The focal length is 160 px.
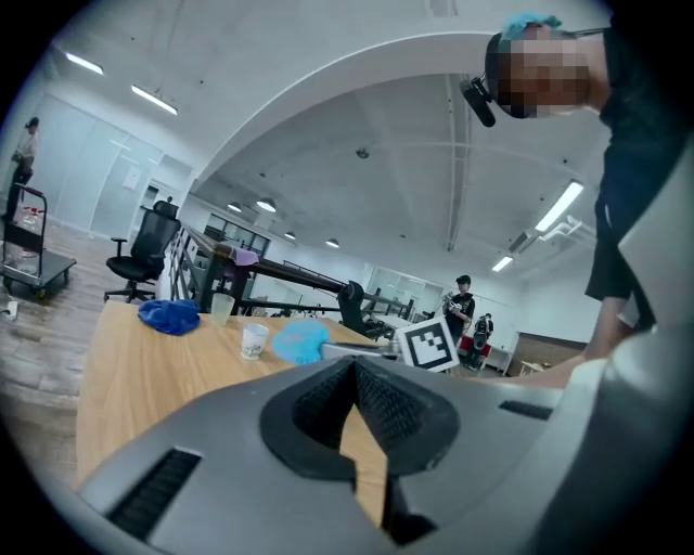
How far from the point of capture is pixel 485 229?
10.716 ft

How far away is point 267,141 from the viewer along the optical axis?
2851 millimetres

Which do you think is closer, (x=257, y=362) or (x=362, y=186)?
(x=257, y=362)

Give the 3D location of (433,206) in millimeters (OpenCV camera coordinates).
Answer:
(1942, -1593, 3425)

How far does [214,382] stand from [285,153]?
4.39 meters

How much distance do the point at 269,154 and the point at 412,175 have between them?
3394mm

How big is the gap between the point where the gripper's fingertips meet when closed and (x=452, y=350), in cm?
14.7

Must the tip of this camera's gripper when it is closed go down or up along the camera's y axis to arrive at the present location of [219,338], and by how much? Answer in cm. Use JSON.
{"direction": "down", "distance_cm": 14.8}

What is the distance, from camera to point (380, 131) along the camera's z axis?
6.939 ft

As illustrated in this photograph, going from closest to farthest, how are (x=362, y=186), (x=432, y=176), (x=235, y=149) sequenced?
(x=235, y=149), (x=432, y=176), (x=362, y=186)

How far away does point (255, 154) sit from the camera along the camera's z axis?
3.32 metres

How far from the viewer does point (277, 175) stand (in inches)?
162.00

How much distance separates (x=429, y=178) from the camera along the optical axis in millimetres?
2665

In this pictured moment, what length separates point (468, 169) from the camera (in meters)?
2.05

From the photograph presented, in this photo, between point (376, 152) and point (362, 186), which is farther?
point (362, 186)

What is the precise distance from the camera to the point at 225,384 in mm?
275

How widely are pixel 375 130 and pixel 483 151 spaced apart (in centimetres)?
166.2

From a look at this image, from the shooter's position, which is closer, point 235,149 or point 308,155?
point 235,149

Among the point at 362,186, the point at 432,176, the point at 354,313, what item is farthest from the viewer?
the point at 362,186

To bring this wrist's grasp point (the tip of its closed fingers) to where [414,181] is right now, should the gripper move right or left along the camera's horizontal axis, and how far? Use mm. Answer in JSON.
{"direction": "right", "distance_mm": 1298}

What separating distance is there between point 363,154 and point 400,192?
166.8 centimetres

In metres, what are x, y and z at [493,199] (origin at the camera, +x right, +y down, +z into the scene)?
(2.715, -1.411, 2.339)

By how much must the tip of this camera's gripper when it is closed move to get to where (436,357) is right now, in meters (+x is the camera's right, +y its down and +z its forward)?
(0.100, 0.050, 0.068)

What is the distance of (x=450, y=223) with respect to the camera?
3.66 meters

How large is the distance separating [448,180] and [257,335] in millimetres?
3510

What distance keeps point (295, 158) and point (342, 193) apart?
4.956ft

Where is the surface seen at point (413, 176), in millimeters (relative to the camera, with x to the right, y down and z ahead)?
(1241, -1922, 2795)
